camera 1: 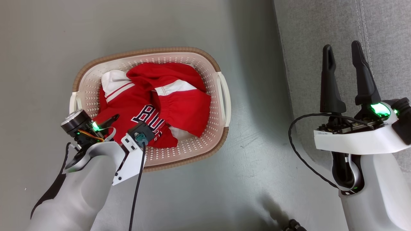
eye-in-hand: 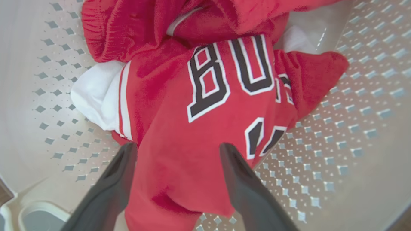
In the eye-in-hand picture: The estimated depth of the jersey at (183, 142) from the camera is 4.7 inches.
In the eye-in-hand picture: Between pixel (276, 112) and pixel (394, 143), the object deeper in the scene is pixel (276, 112).
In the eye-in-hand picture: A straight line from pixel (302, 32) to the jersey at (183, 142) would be 6.0 inches long.
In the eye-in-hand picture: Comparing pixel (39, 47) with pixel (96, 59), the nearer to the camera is pixel (39, 47).
